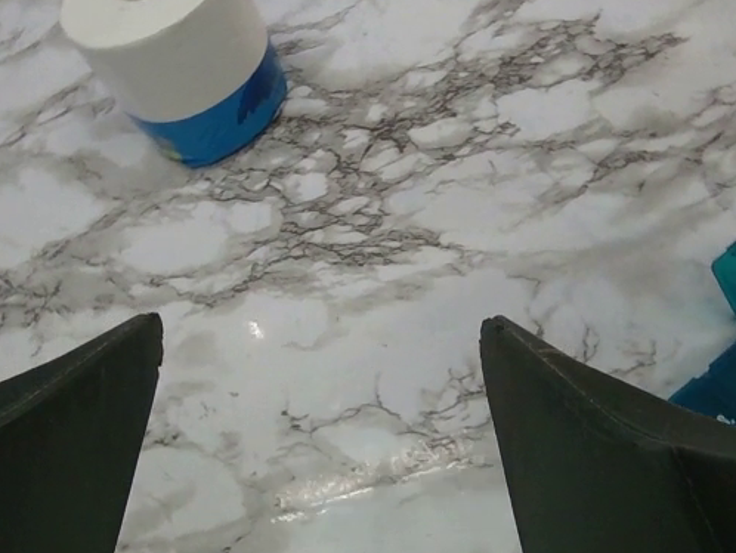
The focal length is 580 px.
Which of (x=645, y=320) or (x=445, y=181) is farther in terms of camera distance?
(x=445, y=181)

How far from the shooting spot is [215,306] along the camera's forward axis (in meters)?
0.357

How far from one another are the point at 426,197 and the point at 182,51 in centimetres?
16.6

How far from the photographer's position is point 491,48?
0.394 meters

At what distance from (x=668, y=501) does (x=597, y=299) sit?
0.876 feet

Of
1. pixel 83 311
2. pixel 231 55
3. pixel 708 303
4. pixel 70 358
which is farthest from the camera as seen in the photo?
pixel 83 311

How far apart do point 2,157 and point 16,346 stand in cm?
16.9

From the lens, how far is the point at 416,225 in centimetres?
35.3

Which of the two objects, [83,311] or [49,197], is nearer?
[83,311]

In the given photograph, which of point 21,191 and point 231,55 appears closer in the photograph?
point 231,55

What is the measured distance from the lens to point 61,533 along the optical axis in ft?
0.321

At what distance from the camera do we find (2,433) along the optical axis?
8.0 cm

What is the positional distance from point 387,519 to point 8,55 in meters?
0.500

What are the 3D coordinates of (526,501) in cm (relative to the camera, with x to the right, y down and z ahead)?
(3.1, 4.3, 11.4)

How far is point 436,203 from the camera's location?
1.168 ft

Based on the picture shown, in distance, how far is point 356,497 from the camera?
0.299 meters

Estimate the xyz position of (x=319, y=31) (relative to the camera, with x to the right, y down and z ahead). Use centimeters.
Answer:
(-3.7, -18.6, 43.1)

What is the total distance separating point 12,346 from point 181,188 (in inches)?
6.01

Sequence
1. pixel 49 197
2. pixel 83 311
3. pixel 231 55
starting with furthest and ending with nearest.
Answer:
pixel 49 197 > pixel 83 311 > pixel 231 55

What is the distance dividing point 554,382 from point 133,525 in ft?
0.961

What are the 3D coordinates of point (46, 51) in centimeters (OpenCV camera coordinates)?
(-28.1, -19.7, 48.3)

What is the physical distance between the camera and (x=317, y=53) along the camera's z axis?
42.3 cm

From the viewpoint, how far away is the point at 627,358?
30.1 cm
